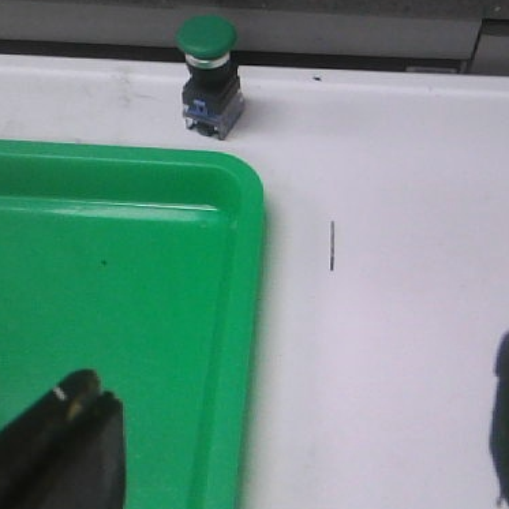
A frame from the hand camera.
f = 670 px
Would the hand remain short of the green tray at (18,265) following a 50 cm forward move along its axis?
nope
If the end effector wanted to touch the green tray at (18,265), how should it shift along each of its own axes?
16.5 cm to the left, 8.8 cm down, 26.6 cm forward
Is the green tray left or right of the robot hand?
left
